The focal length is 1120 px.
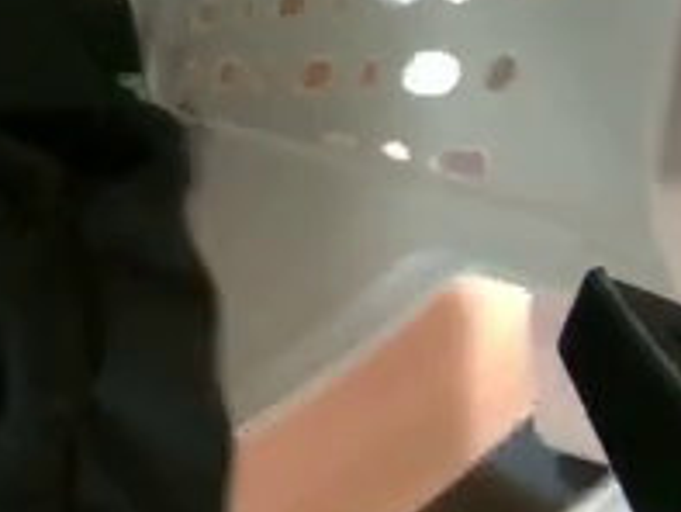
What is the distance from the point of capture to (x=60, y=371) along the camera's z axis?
185mm

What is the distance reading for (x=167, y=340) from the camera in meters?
0.21

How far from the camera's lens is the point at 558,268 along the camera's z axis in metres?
0.34

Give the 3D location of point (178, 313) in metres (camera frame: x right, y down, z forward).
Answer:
(-0.031, 0.011, 0.217)

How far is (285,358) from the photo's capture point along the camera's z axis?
1.179 feet

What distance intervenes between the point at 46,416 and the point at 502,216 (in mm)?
213

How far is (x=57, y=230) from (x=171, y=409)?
49 millimetres

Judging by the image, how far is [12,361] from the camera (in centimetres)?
17.6

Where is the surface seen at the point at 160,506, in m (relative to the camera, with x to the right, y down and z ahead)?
(-0.036, 0.050, 0.221)

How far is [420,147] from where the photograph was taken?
41.1 centimetres

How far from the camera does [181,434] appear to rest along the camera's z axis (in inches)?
8.74

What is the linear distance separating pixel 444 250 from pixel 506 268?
0.077ft

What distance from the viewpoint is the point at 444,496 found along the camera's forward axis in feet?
2.45

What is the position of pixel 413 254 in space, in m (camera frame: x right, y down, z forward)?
(0.022, 0.000, 0.375)

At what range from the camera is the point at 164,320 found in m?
0.21

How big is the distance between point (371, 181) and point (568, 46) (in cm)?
7.7

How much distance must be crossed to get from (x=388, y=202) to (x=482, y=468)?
1.309 feet

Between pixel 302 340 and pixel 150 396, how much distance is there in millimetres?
152

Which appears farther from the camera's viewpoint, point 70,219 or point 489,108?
point 489,108
